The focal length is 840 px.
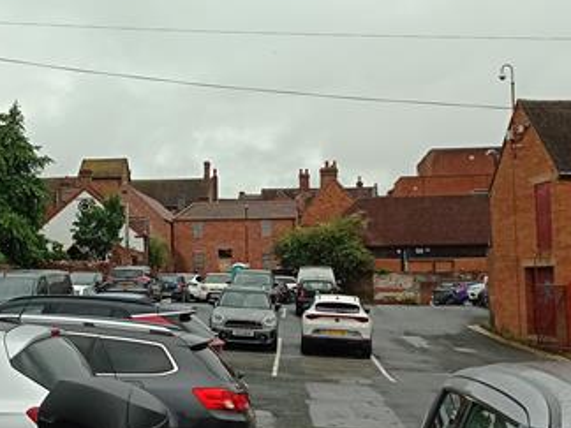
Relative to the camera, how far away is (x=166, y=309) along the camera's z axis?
12.7m

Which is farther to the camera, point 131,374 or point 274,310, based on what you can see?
point 274,310

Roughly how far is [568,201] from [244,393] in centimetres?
2066

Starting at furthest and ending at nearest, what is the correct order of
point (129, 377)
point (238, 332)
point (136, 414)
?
point (238, 332), point (129, 377), point (136, 414)

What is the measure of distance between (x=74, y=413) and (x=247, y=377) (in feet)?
46.2

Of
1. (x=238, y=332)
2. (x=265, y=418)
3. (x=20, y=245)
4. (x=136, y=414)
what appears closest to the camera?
(x=136, y=414)

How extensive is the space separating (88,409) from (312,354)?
777 inches

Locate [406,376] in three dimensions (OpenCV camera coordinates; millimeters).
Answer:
(2606, 3588, 19266)

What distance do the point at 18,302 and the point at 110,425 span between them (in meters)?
9.71

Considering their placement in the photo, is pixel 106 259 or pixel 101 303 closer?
pixel 101 303

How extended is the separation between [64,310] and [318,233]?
1657 inches

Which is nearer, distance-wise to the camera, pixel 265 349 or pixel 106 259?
pixel 265 349

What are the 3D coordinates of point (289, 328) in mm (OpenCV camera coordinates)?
(97, 4093, 30449)

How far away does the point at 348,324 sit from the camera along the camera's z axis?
22228mm

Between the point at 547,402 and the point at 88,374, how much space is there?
3275 mm

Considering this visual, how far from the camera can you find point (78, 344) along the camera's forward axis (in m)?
6.88

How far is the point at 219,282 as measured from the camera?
45.5 metres

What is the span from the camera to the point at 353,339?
72.7ft

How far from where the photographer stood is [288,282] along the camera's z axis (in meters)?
46.9

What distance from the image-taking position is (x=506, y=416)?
3123 mm

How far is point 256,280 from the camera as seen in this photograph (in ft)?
125

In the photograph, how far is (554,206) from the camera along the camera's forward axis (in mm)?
26439

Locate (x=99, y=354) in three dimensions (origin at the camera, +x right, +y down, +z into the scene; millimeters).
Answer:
(-1556, 1184, 6918)
